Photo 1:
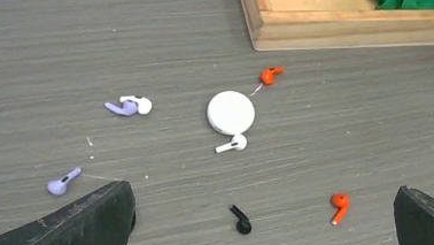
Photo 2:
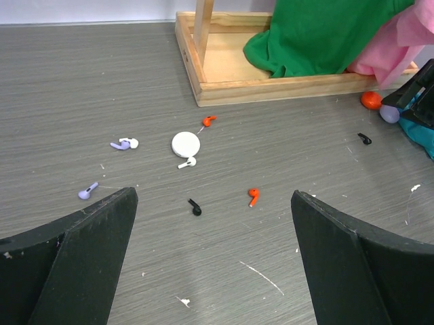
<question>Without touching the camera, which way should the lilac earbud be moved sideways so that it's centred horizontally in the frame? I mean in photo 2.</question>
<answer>Right</answer>
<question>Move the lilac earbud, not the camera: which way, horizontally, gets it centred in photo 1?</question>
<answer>Right</answer>
